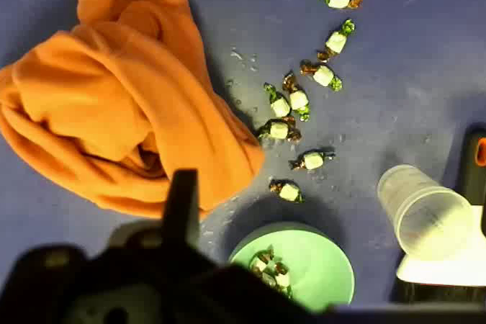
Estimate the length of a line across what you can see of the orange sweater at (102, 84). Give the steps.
Actual span ≈ 23.8 cm
Endpoints: (2, 133), (200, 37)
Apparent span = √((200 − 2)² + (133 − 37)²) = 220 px
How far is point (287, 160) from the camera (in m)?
0.692
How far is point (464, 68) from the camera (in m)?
0.672
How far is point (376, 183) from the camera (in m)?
0.711
